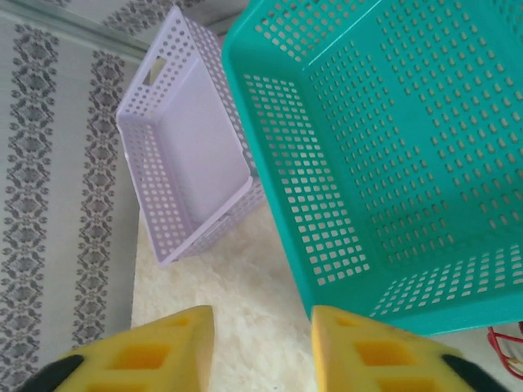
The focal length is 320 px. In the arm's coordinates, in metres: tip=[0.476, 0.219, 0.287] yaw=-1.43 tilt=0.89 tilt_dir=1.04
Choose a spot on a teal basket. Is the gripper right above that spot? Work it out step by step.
Teal basket: at (326, 204)
Spot straight below the gripper: (467, 250)
Gap right in the picture ~ -0.124 m
Gap up in the picture ~ 0.043 m
Picture right, in the arm's axes = (cos(yaw), sin(yaw)) = (cos(-1.43), sin(-1.43)) = (0.140, -0.990)
Picture up, in the arm's axes = (-sin(yaw), cos(yaw)) = (0.990, 0.140)
Move = gap right * picture right + gap up * picture up = -0.124 * (0.140, -0.990) + 0.043 * (0.990, 0.140) = (0.025, 0.129) m
Goal = tip + move = (0.476, 0.219) + (0.025, 0.129) = (0.501, 0.348) m
Length of the move = sqrt(0.025**2 + 0.129**2) = 0.131 m
Lined up (within 0.02 m)? 0.131 >= 0.02, so no
